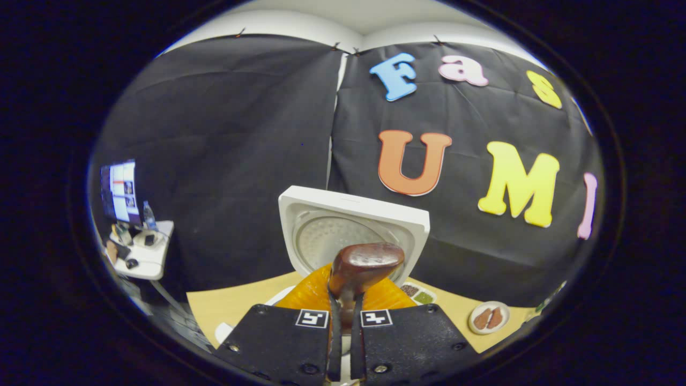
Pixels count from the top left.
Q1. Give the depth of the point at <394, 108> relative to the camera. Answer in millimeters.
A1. About 678 mm from the camera.

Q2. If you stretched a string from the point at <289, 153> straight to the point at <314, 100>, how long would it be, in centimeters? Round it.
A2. Around 33 cm.

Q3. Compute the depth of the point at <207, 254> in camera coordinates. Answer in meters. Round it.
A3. Its depth is about 0.79 m.

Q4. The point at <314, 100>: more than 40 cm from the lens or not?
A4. yes

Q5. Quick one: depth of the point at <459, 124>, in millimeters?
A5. The camera is 515 mm from the point at <459, 124>.

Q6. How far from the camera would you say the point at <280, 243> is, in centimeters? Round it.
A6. Roughly 80 cm.

